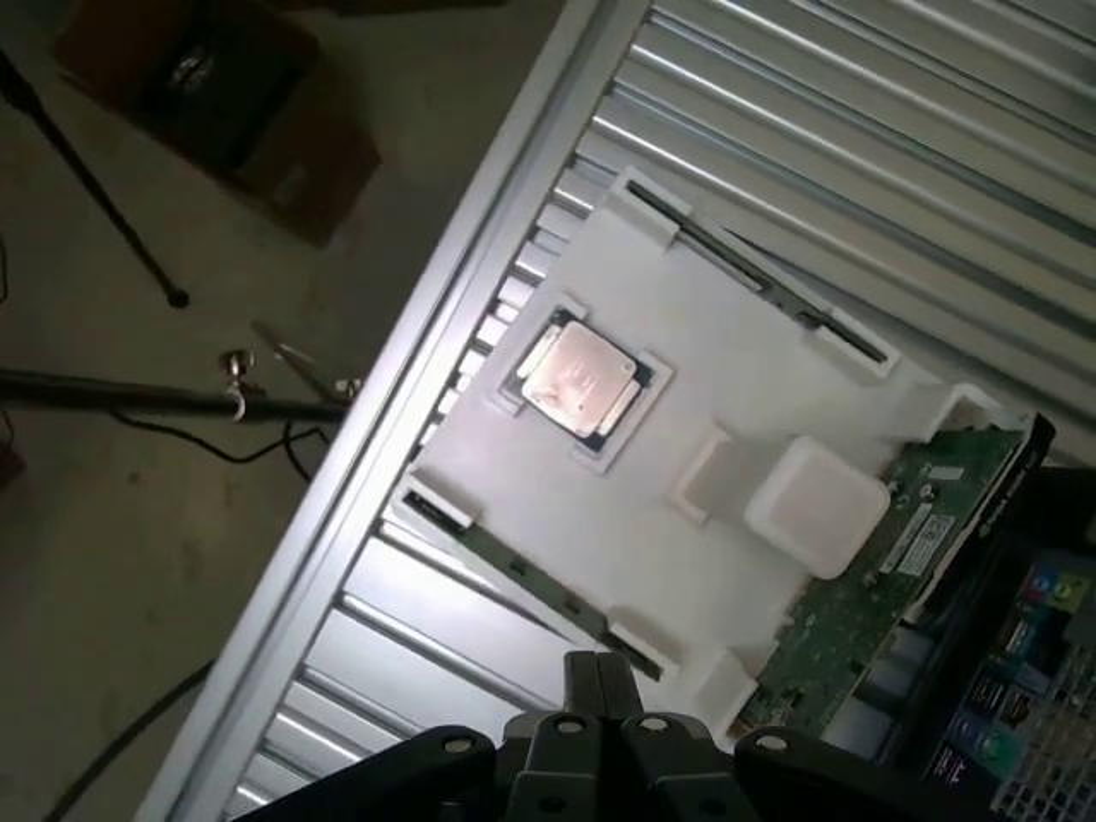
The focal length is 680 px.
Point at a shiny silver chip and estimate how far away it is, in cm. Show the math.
Position in the image: (576, 375)
Opposite edges: (535, 348), (620, 409)
Size in the image = sqrt((620 - 535)^2 + (409 - 348)^2) = 105 px
Real size: about 4.7 cm
Distance from the camera = focal length * real size / size in the image = 680 * 4.7 / 105 = 30.4 cm
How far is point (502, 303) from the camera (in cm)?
32.8
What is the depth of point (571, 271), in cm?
31.8
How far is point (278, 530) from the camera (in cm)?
118.0
